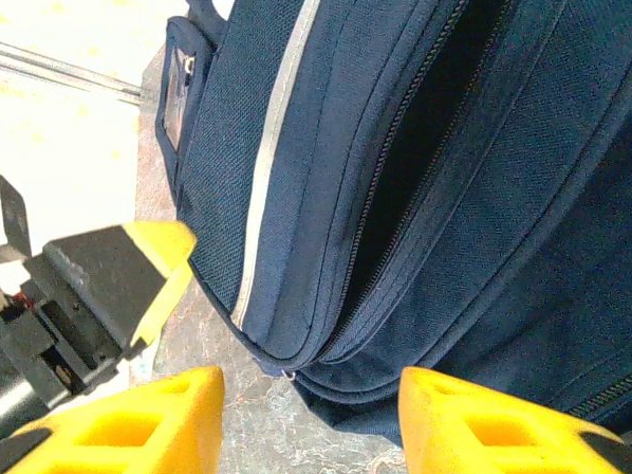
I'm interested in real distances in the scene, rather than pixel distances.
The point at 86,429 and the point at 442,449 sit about 5.7 centimetres from each other.
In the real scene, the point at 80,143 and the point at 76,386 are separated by 65.5 centimetres, point to point.
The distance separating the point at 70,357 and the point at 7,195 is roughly 11.3 centimetres.
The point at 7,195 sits 23.1 centimetres from the camera.
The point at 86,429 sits 6.5 centimetres from the camera.
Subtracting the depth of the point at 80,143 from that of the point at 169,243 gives -50.7 centimetres.
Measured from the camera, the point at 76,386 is 18.6 centimetres away.
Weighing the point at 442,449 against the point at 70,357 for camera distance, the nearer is the point at 442,449.
